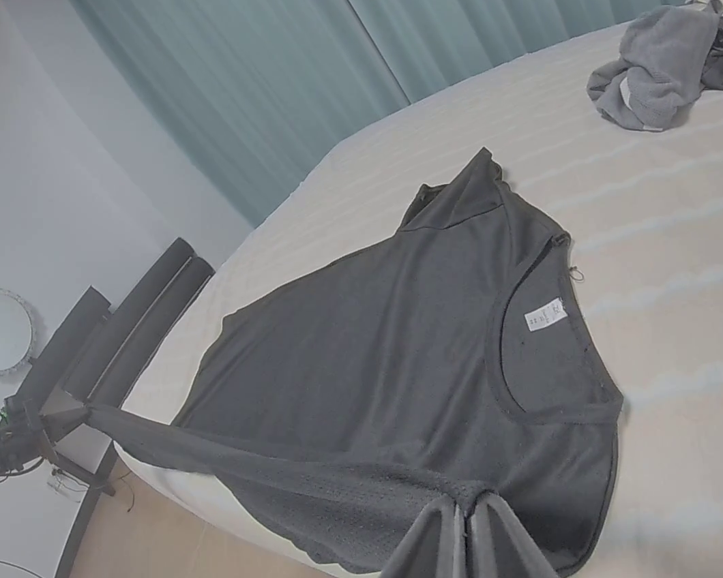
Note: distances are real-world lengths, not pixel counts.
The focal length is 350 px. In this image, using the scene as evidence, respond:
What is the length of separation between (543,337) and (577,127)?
0.38 metres

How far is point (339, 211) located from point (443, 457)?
625 millimetres

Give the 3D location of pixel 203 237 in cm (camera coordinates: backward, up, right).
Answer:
(-252.8, 37.0, -113.9)

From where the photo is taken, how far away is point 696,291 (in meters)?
0.17

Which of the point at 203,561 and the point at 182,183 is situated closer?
the point at 203,561

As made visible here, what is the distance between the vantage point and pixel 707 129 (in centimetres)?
25.6

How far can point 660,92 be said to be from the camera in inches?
11.25

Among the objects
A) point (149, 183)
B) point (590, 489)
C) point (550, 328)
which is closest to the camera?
point (590, 489)

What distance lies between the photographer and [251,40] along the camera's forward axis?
1.70 metres

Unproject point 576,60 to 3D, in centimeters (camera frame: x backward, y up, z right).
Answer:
(-68.5, 59.0, 49.3)

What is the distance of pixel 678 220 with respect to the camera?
0.707 ft

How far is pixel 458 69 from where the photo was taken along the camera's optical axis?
1400 mm

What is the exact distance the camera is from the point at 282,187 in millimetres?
2394

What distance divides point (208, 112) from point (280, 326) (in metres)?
2.19

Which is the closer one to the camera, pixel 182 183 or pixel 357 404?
pixel 357 404

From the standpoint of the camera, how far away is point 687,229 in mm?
205

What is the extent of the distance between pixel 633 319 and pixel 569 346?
2.01 inches

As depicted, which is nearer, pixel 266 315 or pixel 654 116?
pixel 654 116

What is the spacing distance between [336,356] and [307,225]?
516mm

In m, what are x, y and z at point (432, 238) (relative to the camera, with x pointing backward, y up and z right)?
(-0.423, 0.062, 0.085)

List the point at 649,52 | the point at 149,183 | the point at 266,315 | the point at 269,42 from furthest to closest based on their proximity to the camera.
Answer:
the point at 149,183 > the point at 269,42 > the point at 266,315 > the point at 649,52

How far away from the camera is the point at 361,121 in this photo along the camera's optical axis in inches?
70.88

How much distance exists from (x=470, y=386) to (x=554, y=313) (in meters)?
0.09
